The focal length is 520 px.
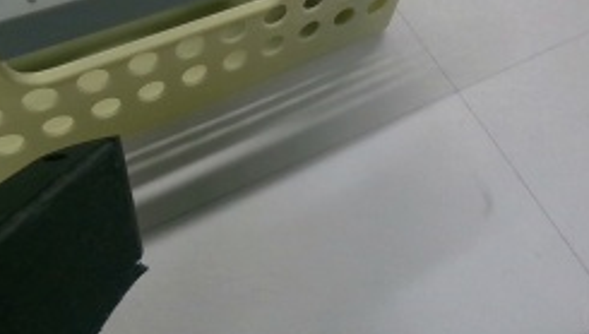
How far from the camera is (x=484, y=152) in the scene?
201 mm

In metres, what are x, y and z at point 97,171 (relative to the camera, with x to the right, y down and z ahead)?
(-0.029, 0.001, 0.082)

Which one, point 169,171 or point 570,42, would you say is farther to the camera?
point 570,42

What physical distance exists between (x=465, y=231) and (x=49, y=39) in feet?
0.464

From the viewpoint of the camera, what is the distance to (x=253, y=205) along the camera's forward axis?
0.608 feet

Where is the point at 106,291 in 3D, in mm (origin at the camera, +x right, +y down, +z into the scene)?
(-29, 20, 85)

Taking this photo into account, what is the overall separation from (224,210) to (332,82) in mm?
68

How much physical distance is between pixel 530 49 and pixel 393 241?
11.6 centimetres

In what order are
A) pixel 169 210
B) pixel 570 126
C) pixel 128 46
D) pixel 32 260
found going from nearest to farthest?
pixel 32 260, pixel 128 46, pixel 169 210, pixel 570 126

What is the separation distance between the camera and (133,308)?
0.167 meters

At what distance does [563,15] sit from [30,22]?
222 mm

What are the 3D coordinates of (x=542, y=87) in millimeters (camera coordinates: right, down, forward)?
(108, -35, 218)

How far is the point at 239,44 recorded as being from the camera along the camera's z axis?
0.590 ft

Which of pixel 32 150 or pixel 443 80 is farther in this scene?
pixel 443 80

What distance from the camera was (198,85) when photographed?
7.43 inches

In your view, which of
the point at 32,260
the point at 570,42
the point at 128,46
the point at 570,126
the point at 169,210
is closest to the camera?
the point at 32,260

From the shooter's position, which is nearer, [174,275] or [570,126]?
[174,275]

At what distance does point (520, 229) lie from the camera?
187 millimetres

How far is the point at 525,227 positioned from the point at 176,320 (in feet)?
0.422

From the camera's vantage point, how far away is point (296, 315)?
0.169 meters

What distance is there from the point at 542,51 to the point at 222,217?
0.159 m

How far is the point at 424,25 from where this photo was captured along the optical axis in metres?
0.229

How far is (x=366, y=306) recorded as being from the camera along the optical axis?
17.1cm
